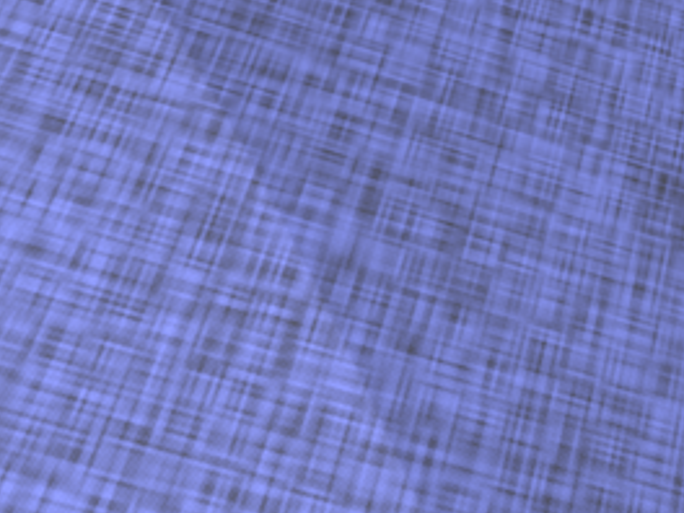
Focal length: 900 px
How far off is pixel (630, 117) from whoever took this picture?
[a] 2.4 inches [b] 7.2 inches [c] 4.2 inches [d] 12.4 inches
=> b
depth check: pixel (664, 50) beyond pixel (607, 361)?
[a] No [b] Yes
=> b
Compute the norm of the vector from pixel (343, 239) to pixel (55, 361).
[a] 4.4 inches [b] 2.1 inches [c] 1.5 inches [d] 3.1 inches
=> b
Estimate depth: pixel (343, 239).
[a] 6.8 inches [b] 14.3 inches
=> a
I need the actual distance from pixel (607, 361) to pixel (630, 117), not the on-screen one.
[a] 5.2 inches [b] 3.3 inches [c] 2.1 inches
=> c
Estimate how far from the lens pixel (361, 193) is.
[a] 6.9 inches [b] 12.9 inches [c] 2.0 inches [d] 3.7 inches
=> a
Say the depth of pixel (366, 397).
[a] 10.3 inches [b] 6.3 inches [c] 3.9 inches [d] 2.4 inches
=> b
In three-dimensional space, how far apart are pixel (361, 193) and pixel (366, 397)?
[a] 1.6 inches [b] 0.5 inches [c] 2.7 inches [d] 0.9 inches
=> a
